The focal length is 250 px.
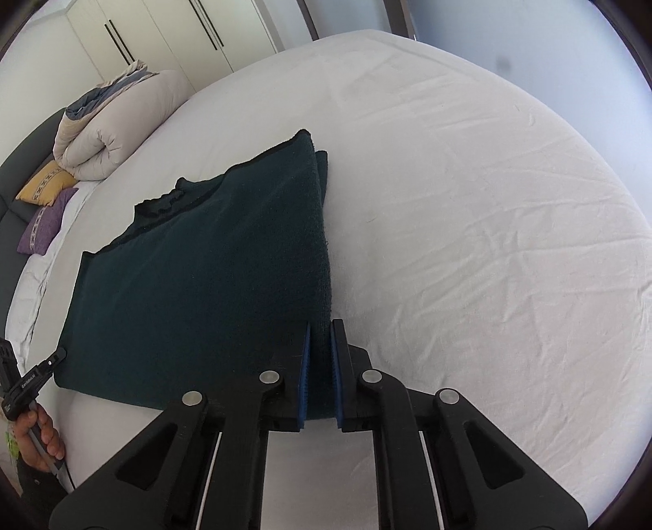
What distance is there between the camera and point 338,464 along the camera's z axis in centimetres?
11.3

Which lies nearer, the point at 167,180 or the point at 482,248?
the point at 482,248

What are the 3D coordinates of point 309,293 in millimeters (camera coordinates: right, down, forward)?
(-10, 14, 161)

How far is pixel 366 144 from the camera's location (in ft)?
0.837

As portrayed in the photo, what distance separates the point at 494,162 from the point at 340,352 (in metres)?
0.220

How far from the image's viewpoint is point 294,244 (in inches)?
7.19

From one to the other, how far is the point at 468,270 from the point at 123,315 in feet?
1.133

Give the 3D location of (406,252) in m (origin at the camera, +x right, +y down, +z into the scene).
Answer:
(0.058, -0.013, 0.176)

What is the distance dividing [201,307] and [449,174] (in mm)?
244

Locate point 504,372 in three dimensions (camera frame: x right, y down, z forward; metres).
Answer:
(0.109, 0.062, 0.117)

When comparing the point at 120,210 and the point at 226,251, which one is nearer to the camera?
the point at 226,251

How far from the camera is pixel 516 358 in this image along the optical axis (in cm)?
11.8

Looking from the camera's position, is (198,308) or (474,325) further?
(198,308)

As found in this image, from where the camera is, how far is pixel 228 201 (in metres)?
0.242

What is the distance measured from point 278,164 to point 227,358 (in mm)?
198

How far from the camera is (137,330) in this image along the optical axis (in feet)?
0.677

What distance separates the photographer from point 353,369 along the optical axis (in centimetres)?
8.7

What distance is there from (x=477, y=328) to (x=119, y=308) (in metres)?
0.362

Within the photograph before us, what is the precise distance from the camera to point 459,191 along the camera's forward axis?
18.3cm

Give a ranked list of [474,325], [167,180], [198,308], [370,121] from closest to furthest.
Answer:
[474,325]
[198,308]
[370,121]
[167,180]

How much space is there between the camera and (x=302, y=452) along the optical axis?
12.1cm

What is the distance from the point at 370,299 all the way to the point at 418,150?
0.544ft

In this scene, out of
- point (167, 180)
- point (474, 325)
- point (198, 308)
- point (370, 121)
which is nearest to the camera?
point (474, 325)
